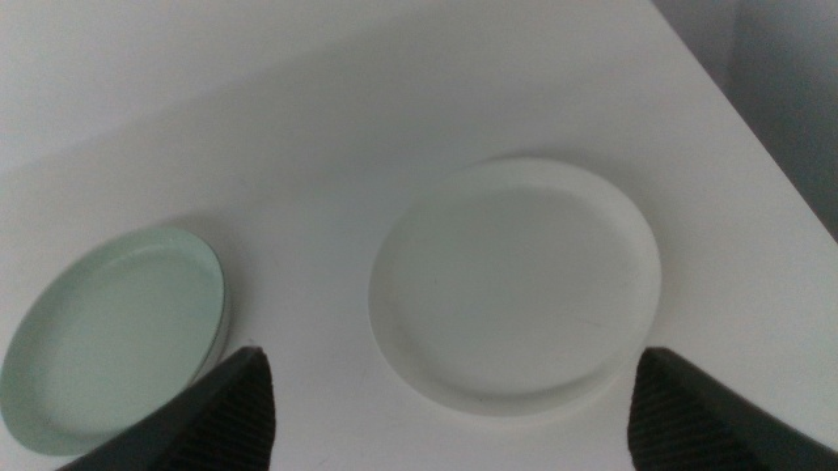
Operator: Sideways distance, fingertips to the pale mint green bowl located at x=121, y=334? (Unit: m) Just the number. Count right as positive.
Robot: -0.24
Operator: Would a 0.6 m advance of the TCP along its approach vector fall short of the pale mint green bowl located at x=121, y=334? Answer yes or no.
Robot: No
